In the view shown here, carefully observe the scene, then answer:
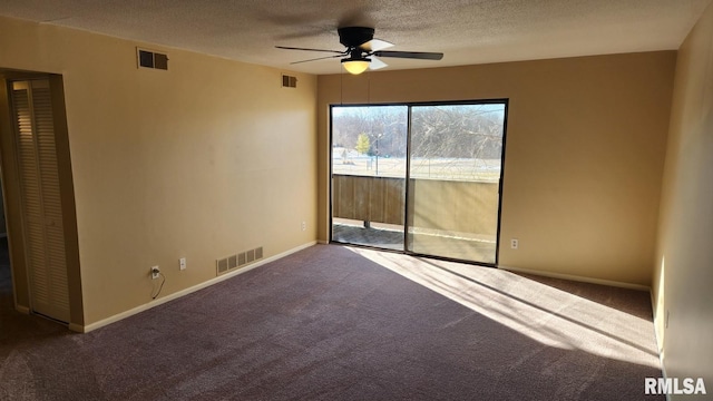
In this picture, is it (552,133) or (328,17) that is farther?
(552,133)

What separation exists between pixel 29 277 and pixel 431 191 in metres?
4.48

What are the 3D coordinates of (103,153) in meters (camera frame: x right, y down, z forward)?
(-2.14, -0.40, 3.60)

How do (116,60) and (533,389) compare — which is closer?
(533,389)

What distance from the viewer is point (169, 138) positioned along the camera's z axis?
417 centimetres

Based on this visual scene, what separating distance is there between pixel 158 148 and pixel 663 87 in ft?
16.6

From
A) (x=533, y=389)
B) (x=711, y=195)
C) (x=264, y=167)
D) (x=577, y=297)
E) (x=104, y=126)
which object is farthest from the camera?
(x=264, y=167)

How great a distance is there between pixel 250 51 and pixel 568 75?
3435 millimetres

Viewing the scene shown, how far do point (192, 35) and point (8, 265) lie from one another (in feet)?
13.2

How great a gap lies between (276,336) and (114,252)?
165 centimetres

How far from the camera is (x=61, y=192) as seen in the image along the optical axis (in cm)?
347

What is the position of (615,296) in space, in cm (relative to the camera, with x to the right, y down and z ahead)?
(271, 101, 446)

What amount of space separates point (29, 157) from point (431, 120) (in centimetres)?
431

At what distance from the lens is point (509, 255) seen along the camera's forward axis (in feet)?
17.4

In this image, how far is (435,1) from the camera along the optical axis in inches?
101

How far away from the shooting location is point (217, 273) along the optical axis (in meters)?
4.85

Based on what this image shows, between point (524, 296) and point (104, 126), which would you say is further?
point (524, 296)

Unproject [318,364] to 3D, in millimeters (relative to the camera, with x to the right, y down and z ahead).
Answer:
(-282, 1206, 3125)

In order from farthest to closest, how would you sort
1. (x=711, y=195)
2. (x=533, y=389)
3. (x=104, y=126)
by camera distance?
(x=104, y=126), (x=533, y=389), (x=711, y=195)

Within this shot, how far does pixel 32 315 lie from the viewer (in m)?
3.92

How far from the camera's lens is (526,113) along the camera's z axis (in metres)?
4.97

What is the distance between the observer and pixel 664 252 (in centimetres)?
371

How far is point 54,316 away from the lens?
380 cm
